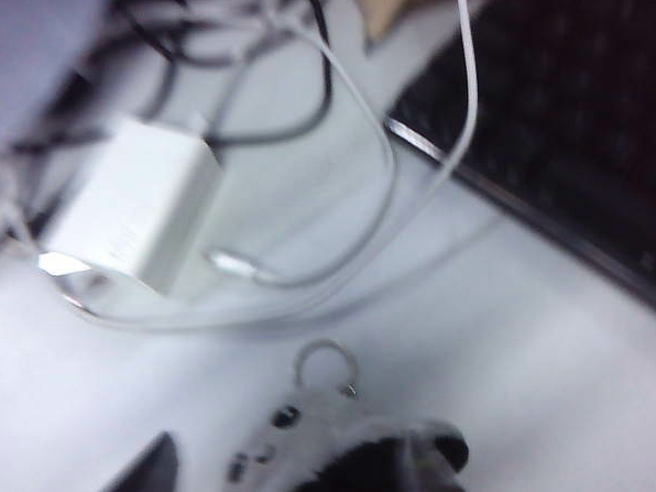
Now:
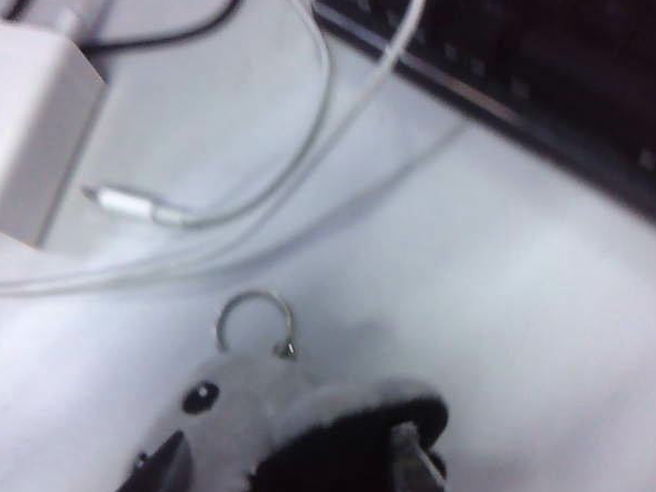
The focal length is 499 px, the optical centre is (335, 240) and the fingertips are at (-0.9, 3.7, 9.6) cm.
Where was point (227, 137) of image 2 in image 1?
[311, 218]
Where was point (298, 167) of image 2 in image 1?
[367, 246]
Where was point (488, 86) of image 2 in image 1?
[520, 192]
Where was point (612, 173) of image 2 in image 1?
[619, 270]
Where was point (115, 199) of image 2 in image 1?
[227, 262]
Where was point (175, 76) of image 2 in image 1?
[274, 168]
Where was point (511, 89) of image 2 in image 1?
[539, 196]
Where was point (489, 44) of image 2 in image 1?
[523, 162]
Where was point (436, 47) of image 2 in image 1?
[480, 161]
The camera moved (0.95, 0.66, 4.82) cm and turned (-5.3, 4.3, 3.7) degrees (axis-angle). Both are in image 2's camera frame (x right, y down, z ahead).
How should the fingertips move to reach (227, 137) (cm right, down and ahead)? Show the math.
Match in image 1: (311, 218)
Lens distortion: small
With the camera's turn undone = (311, 218) rotated by (5.3, -4.3, -3.7) degrees = (270, 174)
Parallax in x = 270 - 227 = 43 px
Pixels from centre = 270 - 335 = -65 px
Depth = (focal length * move right - pixels from centre * move ahead) / parallax = (499 * 0.95 - (-65) * 4.82) / 43 = (474.05 - (-313.3)) / 43 = 787.35 / 43 = 18.3 cm
Right of the camera = (x - centre x) * depth / focal length = (227 - 335) * 18.3 / 499 = -4.0 cm
Down from the camera = (y - centre y) * depth / focal length = (137 - 240) * 18.3 / 499 = -3.8 cm
Offset = (right, down, depth) - fingertips = (-4.0, -3.8, 18.3) - (-0.9, 3.7, 9.6) = (-3.1, -7.5, 8.7) cm
Would closing now pinch that exact spot? no
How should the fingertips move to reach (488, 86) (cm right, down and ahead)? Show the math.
Match in image 1: (520, 192)
Lens distortion: small
With the camera's turn undone = (520, 192) rotated by (5.3, -4.3, -3.7) degrees = (476, 136)
Parallax in y = 136 - 86 = 50 px
Pixels from centre = 136 - 240 = -104 px
Depth = (focal length * move down - pixels from centre * move ahead) / parallax = (499 * 0.66 - (-104) * 4.82) / 50 = (329.34 - (-501.28)) / 50 = 830.62 / 50 = 16.6 cm
Right of the camera = (x - centre x) * depth / focal length = (488 - 335) * 16.6 / 499 = 5.1 cm
Down from the camera = (y - centre y) * depth / focal length = (86 - 240) * 16.6 / 499 = -5.1 cm
Offset = (right, down, depth) - fingertips = (5.1, -5.1, 16.6) - (-0.9, 3.7, 9.6) = (6.0, -8.8, 7.0) cm
Would closing now pinch that exact spot? no
